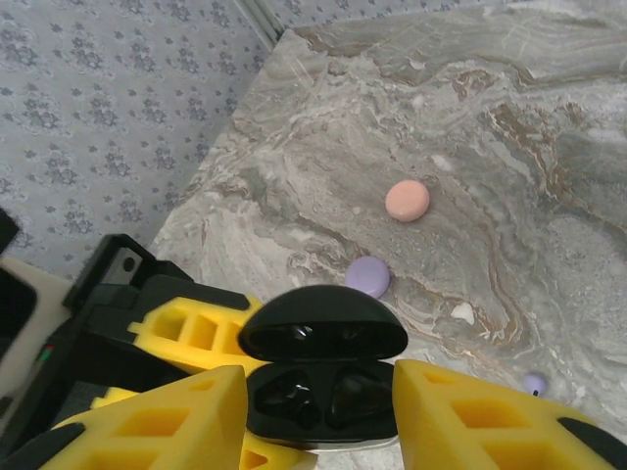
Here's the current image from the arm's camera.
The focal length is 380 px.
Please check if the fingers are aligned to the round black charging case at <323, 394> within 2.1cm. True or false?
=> true
